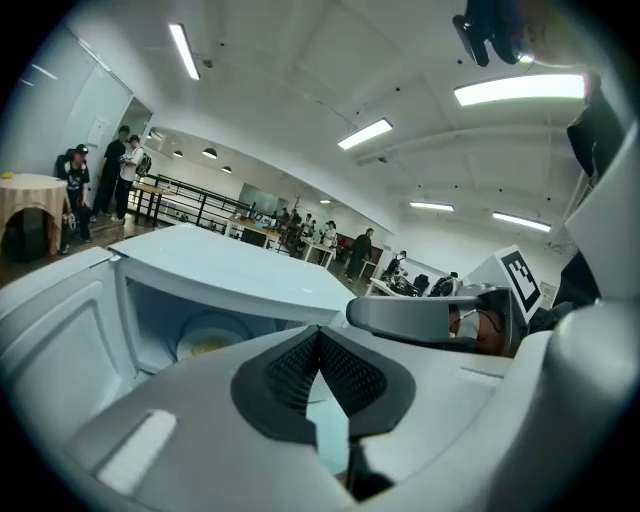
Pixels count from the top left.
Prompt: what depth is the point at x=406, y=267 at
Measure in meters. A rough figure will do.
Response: approx. 4.88 meters

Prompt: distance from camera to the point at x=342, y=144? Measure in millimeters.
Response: approx. 2477 millimeters

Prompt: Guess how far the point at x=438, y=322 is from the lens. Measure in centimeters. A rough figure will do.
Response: approx. 9 centimeters

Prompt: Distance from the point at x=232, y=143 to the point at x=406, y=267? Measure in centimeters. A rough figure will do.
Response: approx. 621 centimeters

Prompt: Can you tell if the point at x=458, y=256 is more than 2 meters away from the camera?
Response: yes

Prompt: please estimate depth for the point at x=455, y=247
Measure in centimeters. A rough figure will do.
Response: approx. 361 centimeters

